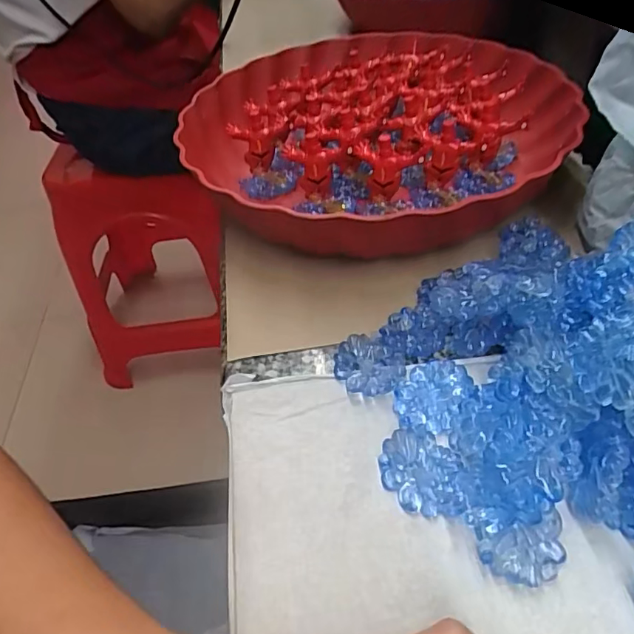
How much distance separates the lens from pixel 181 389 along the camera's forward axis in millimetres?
1203

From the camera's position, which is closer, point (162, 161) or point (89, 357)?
point (162, 161)

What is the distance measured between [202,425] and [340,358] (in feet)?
3.493

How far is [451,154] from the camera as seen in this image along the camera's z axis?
0.299m

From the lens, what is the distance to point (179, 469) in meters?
1.287

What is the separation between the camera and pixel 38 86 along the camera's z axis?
800mm

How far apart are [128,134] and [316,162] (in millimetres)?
628

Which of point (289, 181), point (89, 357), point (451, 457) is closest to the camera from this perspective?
point (451, 457)

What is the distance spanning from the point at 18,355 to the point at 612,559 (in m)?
1.419

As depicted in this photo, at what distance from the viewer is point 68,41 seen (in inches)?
28.81

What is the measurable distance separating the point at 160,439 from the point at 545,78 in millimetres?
1153

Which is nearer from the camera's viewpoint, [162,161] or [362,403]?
[362,403]

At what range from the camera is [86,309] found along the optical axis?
1.149 metres

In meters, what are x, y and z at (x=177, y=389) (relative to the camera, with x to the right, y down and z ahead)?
(-0.319, 0.165, 1.204)

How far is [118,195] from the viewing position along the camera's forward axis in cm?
90.5

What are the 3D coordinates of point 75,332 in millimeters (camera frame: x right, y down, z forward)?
(-550, 36, 1201)

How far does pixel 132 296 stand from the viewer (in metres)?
1.536

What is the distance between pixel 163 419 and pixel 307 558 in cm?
111.9

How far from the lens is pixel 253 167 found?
0.349 metres

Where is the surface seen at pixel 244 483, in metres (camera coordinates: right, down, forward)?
(-0.030, 0.068, 0.215)

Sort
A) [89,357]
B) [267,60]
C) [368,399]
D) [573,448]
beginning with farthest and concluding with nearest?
[89,357] → [267,60] → [368,399] → [573,448]

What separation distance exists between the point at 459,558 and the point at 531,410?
0.060 metres
